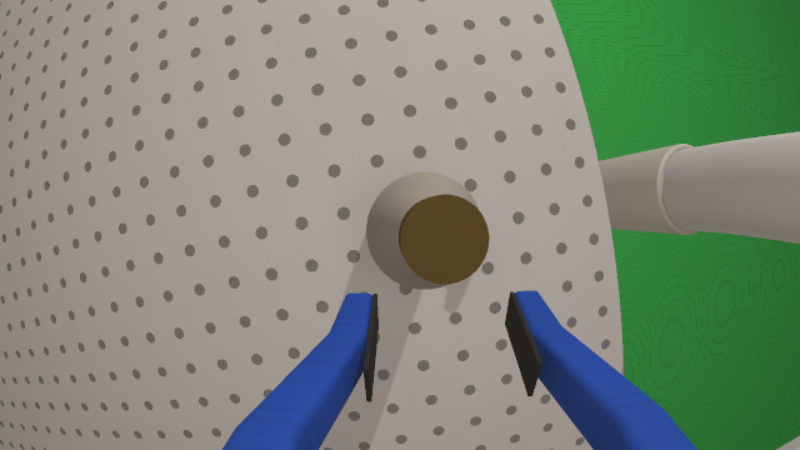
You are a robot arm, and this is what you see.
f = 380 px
how far forward must the claw go to be level with the bottle at pixel (428, 231)
[A] 0.014 m
[B] 0.003 m
[C] 0.006 m
[D] 0.029 m
D

How far am I from the spot at (336, 153), measured at the fingertips?
[A] 0.219 m
[B] 0.925 m
[C] 0.107 m
[D] 0.450 m
A

Robot, how far are your fingertips from the spot at (376, 439)?
[A] 0.502 m
[B] 0.268 m
[C] 0.077 m
[D] 0.143 m
B

How far are you from the spot at (340, 215)? Measure from the fingertips.
[A] 0.207 m
[B] 0.393 m
A

To center the bottle at pixel (428, 231) on the gripper's axis, what sideways and vertical motion is required? [m]
Left 0.003 m, up 0.010 m

